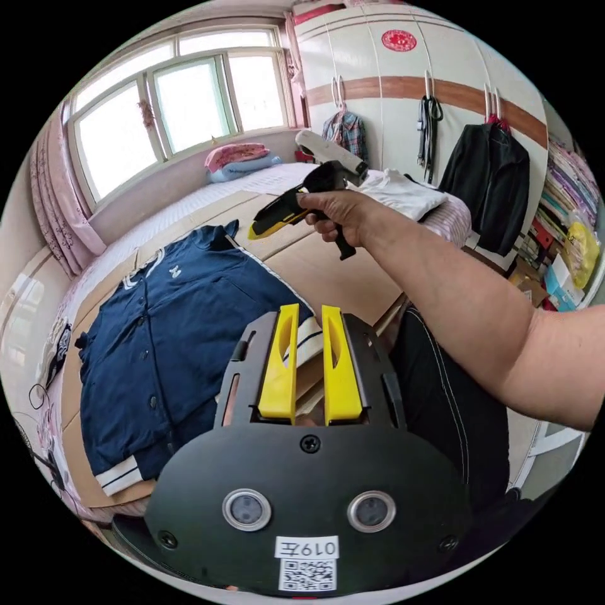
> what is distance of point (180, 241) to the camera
71.8 cm.
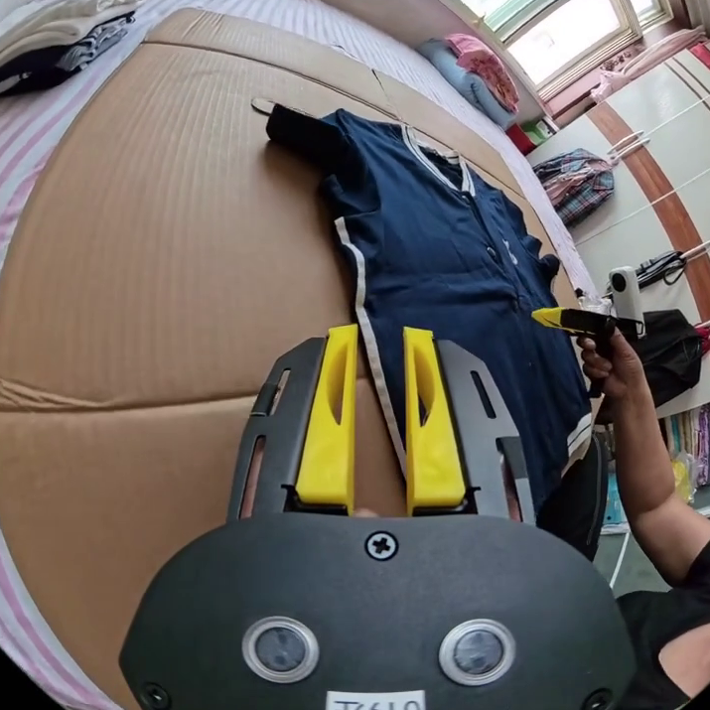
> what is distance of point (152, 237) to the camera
21.2 cm.
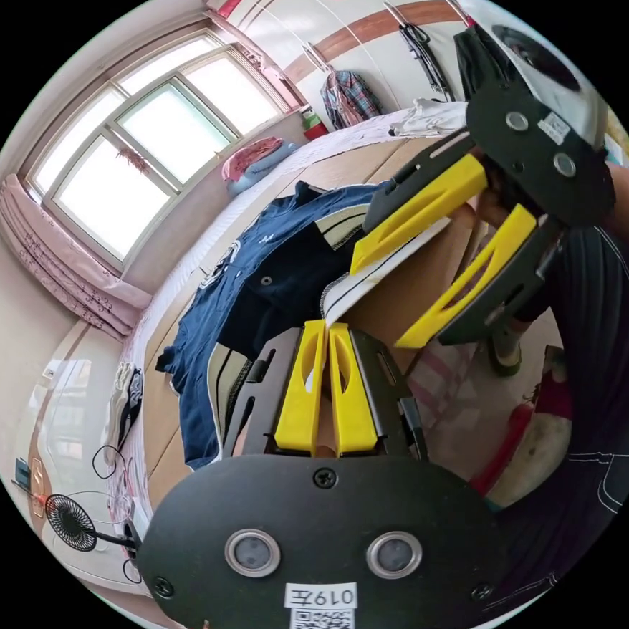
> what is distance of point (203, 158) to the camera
229.8 cm.
